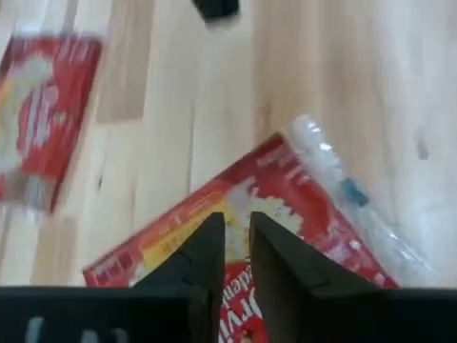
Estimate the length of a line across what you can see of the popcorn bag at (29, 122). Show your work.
Physical size: about 15.8 cm
Edge pixels: (2, 199), (61, 34)
Size in the image = sqrt((61 - 2)^2 + (199 - 34)^2) = 175 px
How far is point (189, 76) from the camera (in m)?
0.23
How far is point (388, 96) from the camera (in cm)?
17.6
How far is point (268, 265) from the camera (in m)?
0.08
